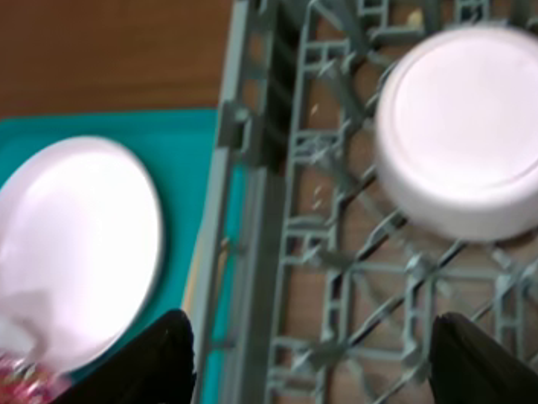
The forward distance from the fingertips along the gripper's pointing direction to the teal tray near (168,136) is 31.2cm.
For alignment with the teal tray, the direction of travel is left.
